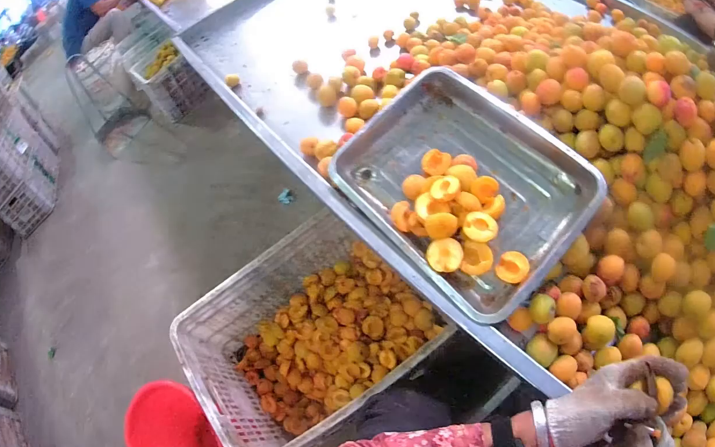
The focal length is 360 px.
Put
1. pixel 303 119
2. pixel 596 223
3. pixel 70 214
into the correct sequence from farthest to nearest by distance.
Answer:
pixel 70 214, pixel 303 119, pixel 596 223

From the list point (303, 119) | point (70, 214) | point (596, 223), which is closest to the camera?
point (596, 223)

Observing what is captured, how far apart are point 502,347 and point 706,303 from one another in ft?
0.954

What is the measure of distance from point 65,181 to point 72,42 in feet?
2.948

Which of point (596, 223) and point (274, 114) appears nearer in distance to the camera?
point (596, 223)

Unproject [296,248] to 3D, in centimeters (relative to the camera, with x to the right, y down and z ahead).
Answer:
(-13.0, 5.5, 75.9)

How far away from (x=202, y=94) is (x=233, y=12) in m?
0.431

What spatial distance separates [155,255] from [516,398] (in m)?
1.195

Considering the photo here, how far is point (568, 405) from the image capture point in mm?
256

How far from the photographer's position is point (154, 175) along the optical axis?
53.85 inches

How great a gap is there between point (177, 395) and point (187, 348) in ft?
0.369

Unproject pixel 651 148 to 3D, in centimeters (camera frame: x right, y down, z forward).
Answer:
(39.7, -9.2, 35.4)

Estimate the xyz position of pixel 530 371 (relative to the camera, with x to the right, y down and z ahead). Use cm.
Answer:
(19.9, 18.2, 36.3)

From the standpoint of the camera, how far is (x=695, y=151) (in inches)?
11.76

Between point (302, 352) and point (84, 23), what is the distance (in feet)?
7.814

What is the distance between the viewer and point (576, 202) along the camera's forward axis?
0.429 metres

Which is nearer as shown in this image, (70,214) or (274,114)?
(274,114)

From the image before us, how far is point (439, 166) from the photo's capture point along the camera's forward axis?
20.20 inches

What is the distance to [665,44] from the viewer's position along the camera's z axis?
352 mm

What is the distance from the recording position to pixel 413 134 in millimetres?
557

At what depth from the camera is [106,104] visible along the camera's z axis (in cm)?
166.0

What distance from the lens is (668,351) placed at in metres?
0.326
